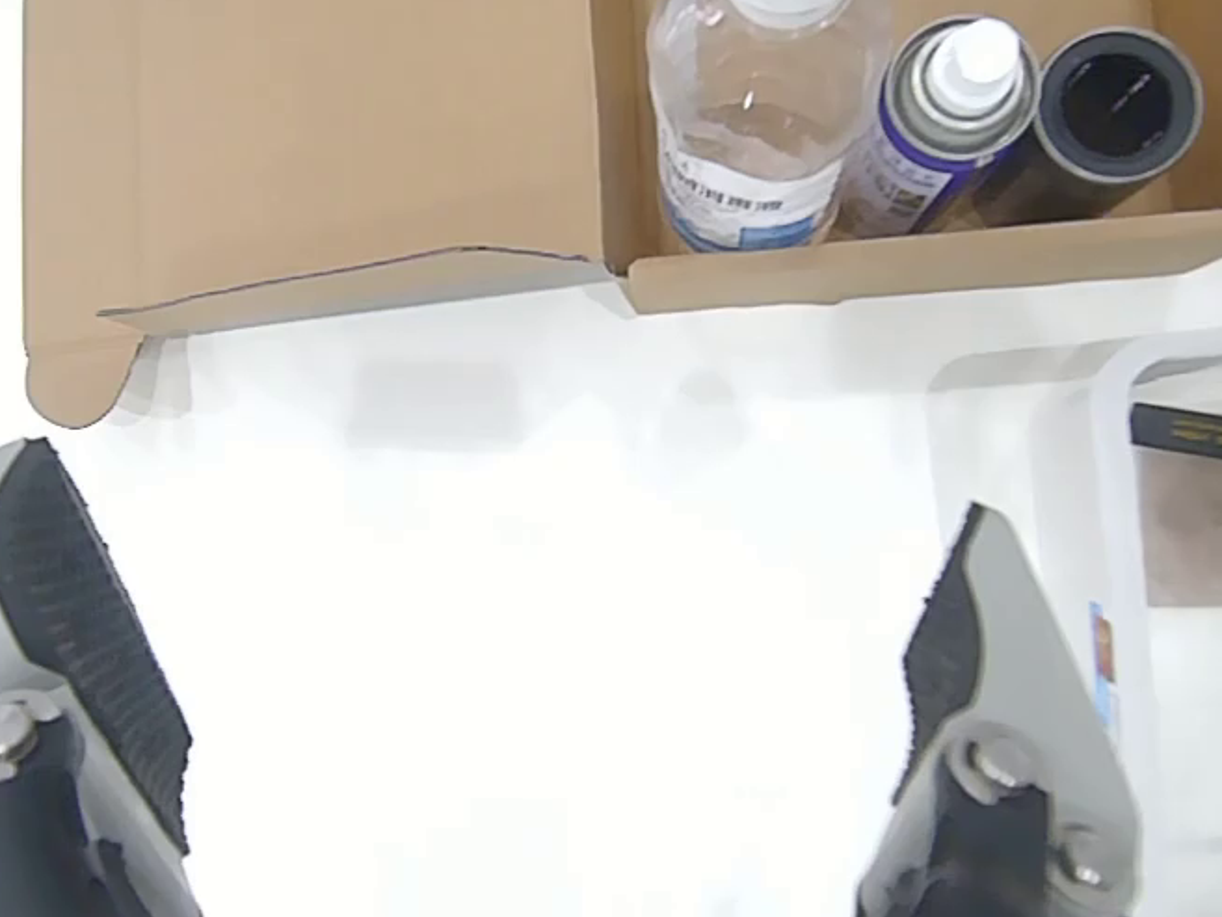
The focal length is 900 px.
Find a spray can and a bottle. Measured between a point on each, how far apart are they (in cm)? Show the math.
Spray can: pixel (955, 99), depth ≈ 24.7 cm
Bottle: pixel (772, 38), depth ≈ 20.7 cm
Gap in the image plane ≈ 6.2 cm
Depth gap = 24.7 - 20.7 = 4.0 cm
Distance = √(gap in the image plane² + depth gap²) = √(6.2² + 4.0²) = 7.4 cm
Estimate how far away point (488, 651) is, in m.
0.379
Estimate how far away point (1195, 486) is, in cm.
32.7
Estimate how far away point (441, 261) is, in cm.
28.6
